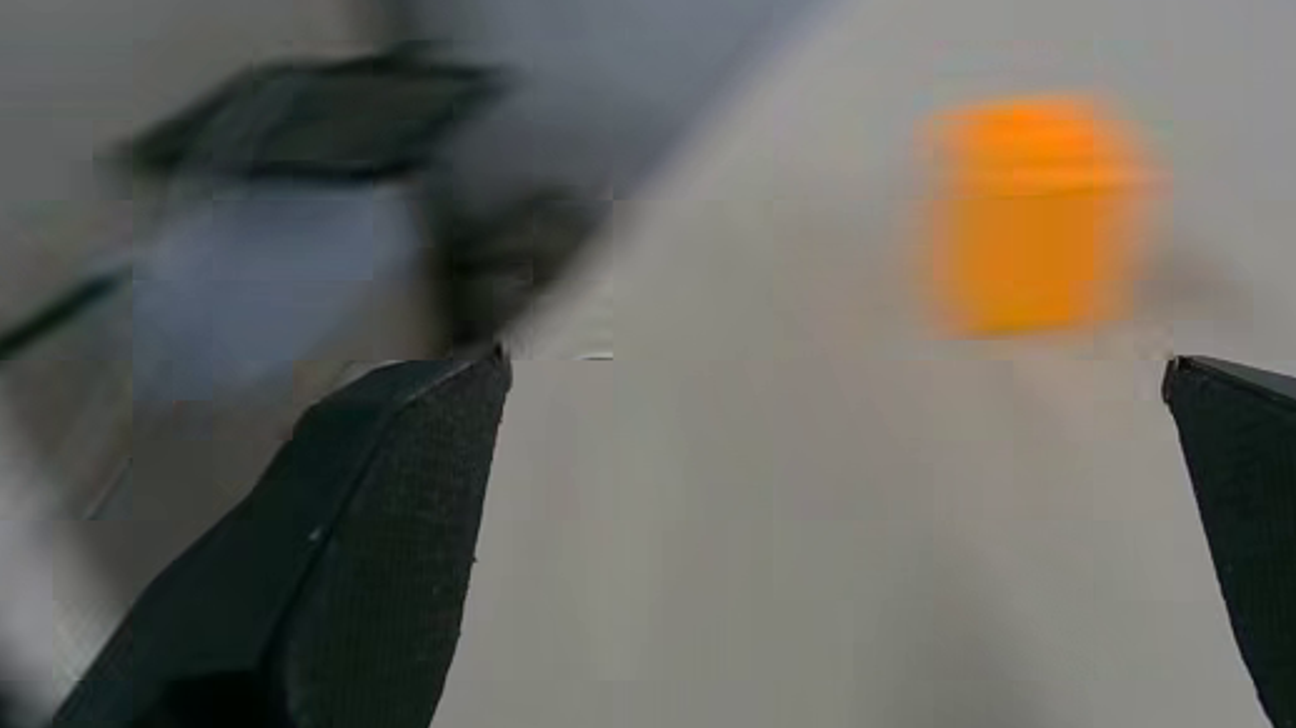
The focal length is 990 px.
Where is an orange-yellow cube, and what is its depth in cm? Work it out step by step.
Position in the image: (1037, 208)
Endpoints: (1038, 98), (1038, 328)
Span in the image = 328 - 98 = 230 px
Actual span: about 4.9 cm
Distance from the camera = focal length * actual span / span in the image = 990 * 4.9 / 230 = 21.1 cm
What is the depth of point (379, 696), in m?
0.069
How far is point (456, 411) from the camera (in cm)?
8.6
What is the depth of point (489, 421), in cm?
9.5
